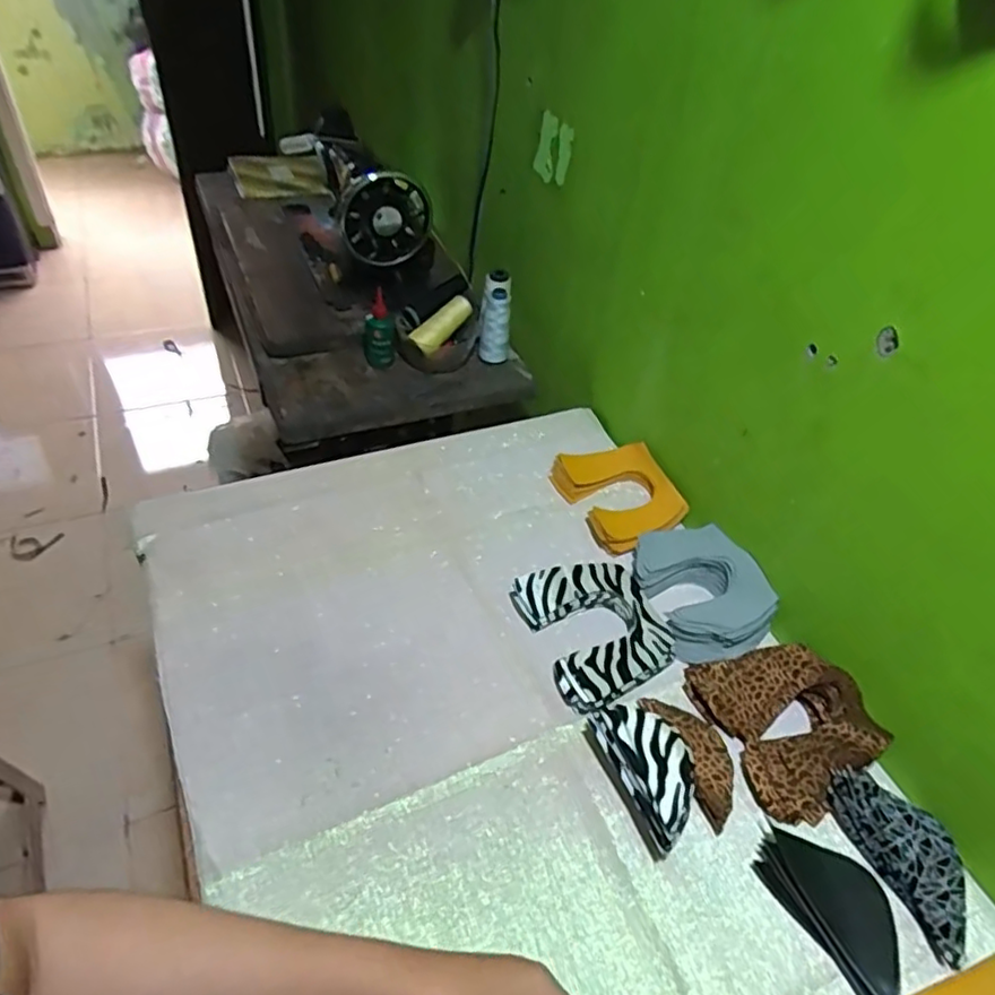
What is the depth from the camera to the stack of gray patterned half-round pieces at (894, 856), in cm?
59.5
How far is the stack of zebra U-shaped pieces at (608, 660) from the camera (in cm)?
73.3
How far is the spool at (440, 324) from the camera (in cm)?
104.7
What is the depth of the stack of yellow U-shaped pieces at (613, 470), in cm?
87.8
